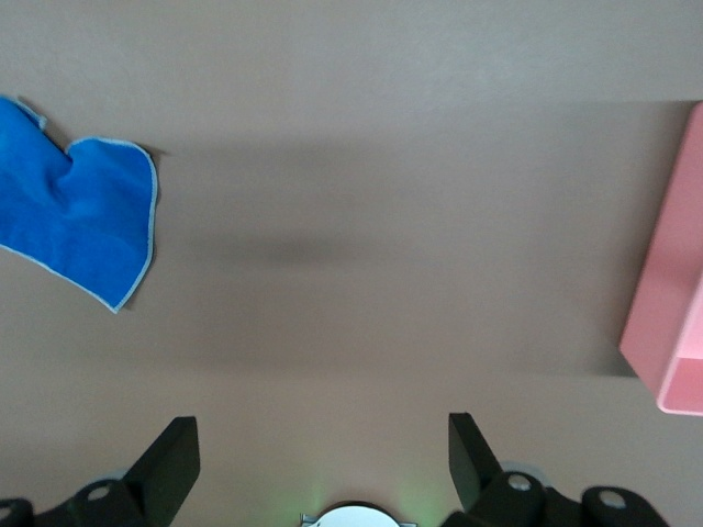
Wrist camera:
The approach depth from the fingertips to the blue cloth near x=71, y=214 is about 32.1 centimeters.
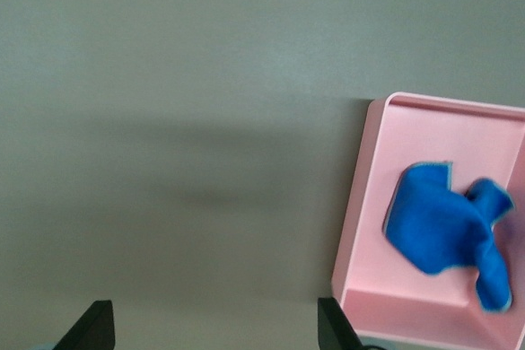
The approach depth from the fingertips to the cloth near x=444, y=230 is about 32.1 centimeters.
